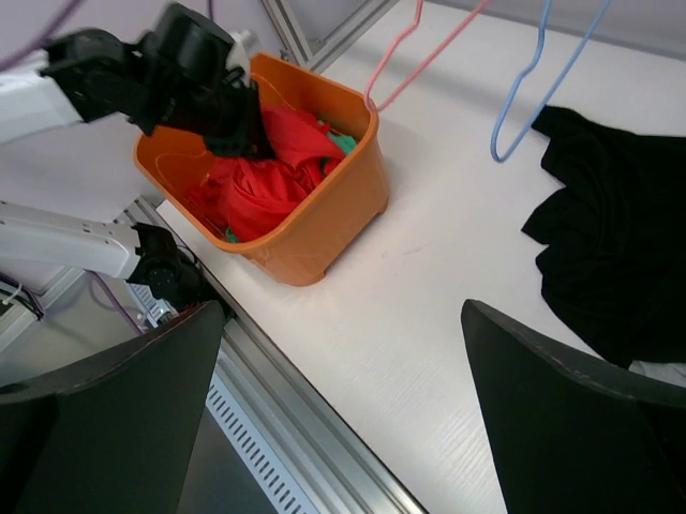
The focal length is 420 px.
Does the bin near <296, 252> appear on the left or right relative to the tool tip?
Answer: left
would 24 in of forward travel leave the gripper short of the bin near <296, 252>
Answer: No.
